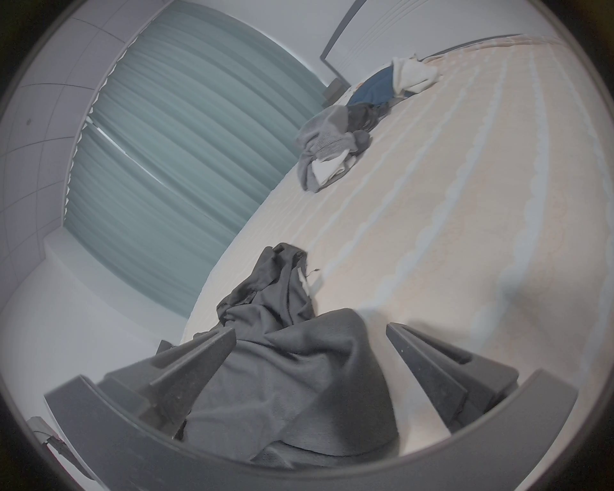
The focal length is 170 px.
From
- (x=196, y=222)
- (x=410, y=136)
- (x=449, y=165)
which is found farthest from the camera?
(x=196, y=222)

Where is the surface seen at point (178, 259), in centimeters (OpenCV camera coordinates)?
(-148.2, 16.3, 162.8)

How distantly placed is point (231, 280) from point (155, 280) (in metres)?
2.071

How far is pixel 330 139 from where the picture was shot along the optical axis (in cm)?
29.8

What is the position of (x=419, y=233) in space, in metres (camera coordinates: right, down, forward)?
(0.101, -0.011, 0.130)

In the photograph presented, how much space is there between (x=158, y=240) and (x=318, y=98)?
2.214 metres

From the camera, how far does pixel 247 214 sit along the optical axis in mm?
1587

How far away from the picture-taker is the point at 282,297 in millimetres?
230

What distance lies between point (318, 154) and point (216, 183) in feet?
4.675

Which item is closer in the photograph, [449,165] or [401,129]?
[449,165]

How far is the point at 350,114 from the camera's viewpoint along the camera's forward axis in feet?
1.179

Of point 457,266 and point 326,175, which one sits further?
point 326,175

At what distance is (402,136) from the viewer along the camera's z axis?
0.776 ft

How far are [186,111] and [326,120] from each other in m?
1.602

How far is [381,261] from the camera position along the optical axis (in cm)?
14.8

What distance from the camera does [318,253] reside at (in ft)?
0.769

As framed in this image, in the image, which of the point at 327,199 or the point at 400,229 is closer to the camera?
the point at 400,229

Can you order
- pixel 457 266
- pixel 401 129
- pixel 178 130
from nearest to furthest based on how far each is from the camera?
pixel 457 266 → pixel 401 129 → pixel 178 130

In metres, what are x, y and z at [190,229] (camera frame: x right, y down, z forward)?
(-1.212, -0.173, 1.514)

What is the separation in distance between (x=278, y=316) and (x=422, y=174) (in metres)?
0.258

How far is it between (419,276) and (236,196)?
1644 mm

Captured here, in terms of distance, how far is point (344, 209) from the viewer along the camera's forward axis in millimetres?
250

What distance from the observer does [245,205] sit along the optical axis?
1.543m
